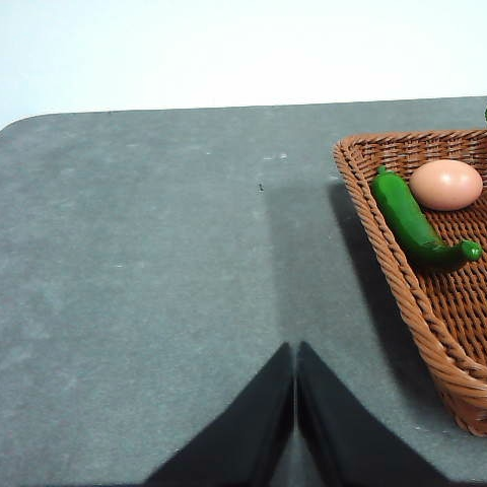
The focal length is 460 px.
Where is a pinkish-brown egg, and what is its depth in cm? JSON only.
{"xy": [444, 185], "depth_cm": 37.9}
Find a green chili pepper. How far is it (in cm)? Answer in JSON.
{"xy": [422, 244], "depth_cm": 31.7}
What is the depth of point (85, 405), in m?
0.252
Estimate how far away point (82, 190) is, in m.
0.471
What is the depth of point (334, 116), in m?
0.664
